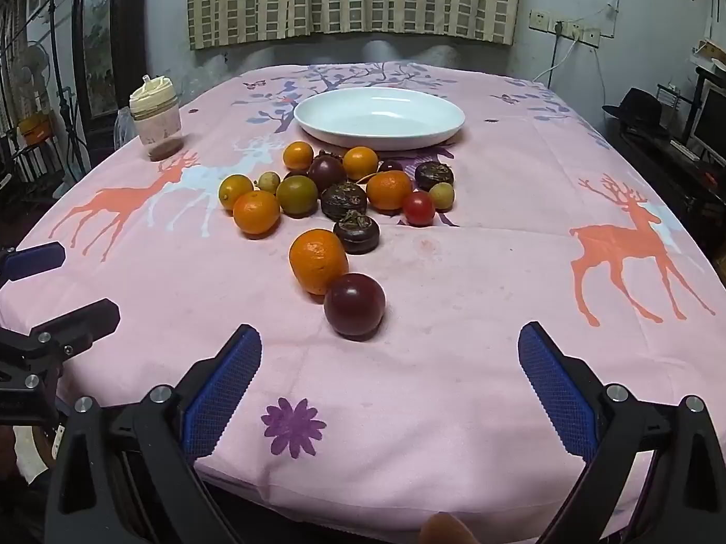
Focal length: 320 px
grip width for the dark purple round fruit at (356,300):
36 millimeters
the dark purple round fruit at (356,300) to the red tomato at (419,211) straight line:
120 millimeters
